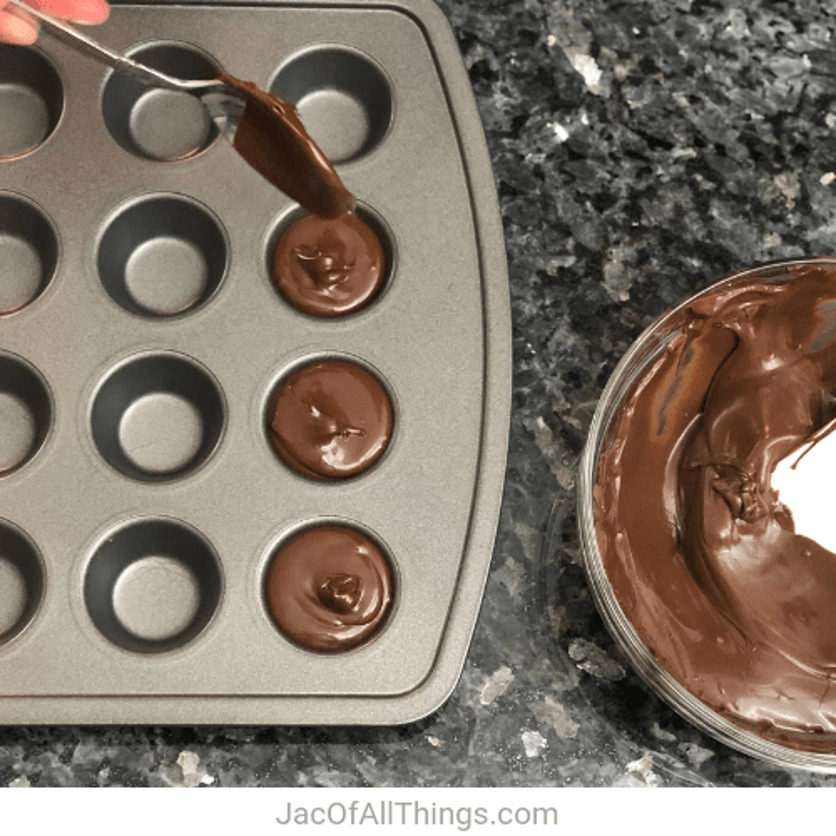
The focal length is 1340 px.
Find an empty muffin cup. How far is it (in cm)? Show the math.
Pixel: (152, 586)
Edge pixels: (94, 622), (211, 547)
Apparent size = √((211 - 94)² + (622 - 547)²) = 139 px
Physical size ≈ 4.7 cm
Depth = focal length · physical size / apparent size = 1340 · 4.7 / 139 = 45.3 cm
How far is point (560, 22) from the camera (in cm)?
48.5
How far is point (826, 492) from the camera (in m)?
0.412
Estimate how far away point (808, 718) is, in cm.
40.5
